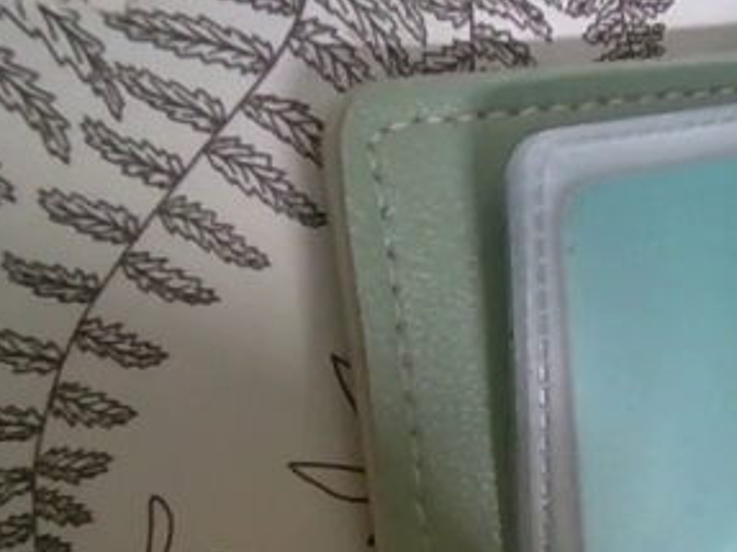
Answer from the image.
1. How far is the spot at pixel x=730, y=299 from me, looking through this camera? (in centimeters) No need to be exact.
The camera is 9 cm from the spot at pixel x=730, y=299.
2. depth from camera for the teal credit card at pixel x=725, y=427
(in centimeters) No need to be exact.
Its depth is about 9 cm.
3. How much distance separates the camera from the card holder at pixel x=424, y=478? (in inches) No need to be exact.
It's roughly 3 in from the lens.
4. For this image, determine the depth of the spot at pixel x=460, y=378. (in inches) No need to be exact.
3 in, roughly.
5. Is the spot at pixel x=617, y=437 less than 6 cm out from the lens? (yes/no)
no
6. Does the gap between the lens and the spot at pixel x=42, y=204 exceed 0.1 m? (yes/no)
no
